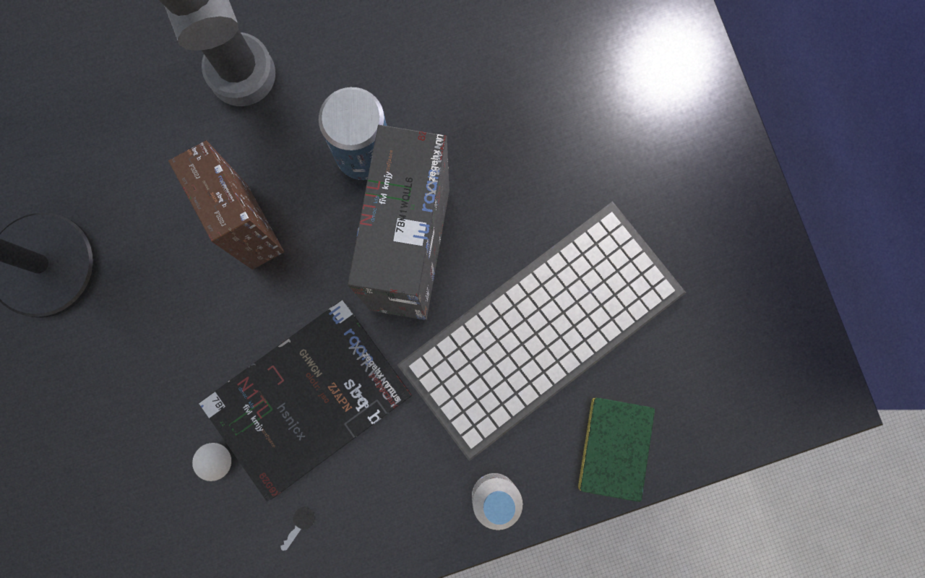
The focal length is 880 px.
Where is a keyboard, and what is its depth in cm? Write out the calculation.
Location: (540, 330)
Endpoints: (433, 412), (648, 247)
Apparent size = √((648 - 433)² + (412 - 247)²) = 271 px
Actual size ≈ 29.9 cm
Distance from the camera = focal length · actual size / apparent size = 880 · 29.9 / 271 = 97.1 cm
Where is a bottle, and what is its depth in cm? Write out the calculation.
Location: (496, 501)
Endpoints: (472, 501), (522, 501)
Apparent size = 522 - 472 = 50 px
Actual size ≈ 4.9 cm
Distance from the camera = focal length · actual size / apparent size = 880 · 4.9 / 50 = 86.2 cm
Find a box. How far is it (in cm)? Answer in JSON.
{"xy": [401, 222], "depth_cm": 78.5}
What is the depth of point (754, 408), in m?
0.961
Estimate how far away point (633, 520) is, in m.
1.798
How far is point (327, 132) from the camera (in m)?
0.877
